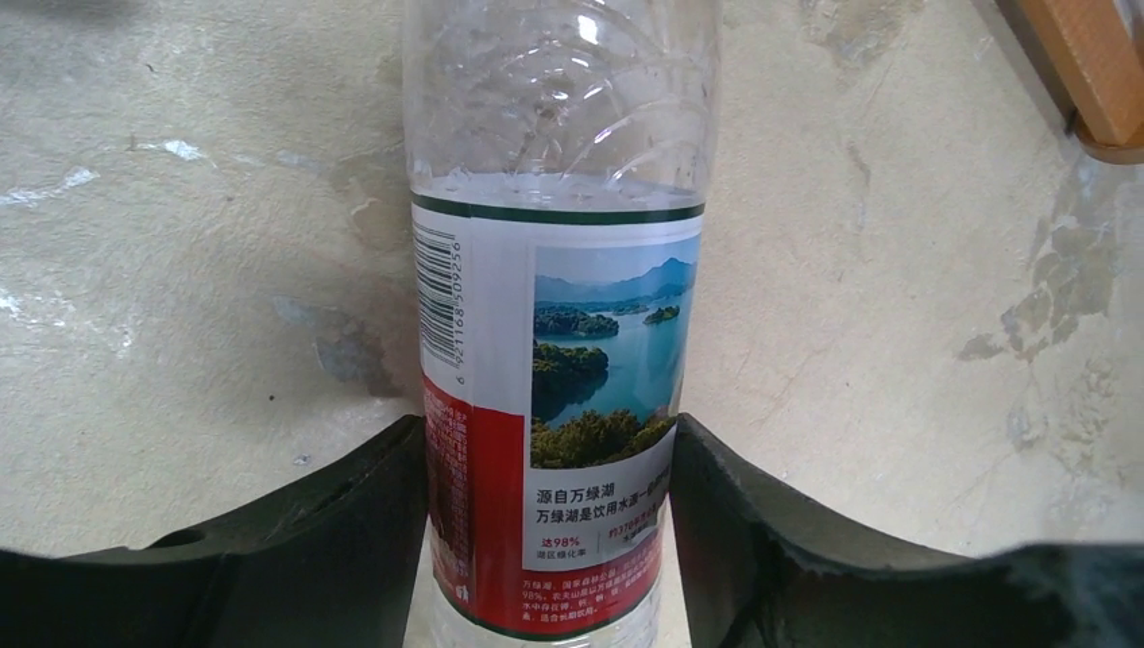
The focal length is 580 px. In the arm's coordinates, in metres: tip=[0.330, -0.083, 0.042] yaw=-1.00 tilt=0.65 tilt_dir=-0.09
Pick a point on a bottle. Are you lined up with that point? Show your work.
Bottle: at (561, 88)
Going straight down, the gripper lands at: (551, 424)
Offset right in the picture ≈ -0.007 m
Offset up in the picture ≈ 0.078 m
Picture right, in the arm's axes = (cos(yaw), sin(yaw)) = (cos(-1.00), sin(-1.00)) = (0.540, -0.841)
Picture up, in the arm's axes = (-sin(yaw), cos(yaw)) = (0.841, 0.540)
Move = offset right × picture right + offset up × picture up = -0.007 × (0.540, -0.841) + 0.078 × (0.841, 0.540) = (0.062, 0.048) m
New position = tip + move = (0.330, -0.083) + (0.062, 0.048) = (0.392, -0.035) m
Distance to move = √(0.062² + 0.048²) = 0.078 m
Lined up (within 0.02 m)? 0.078 ≥ 0.02, so no
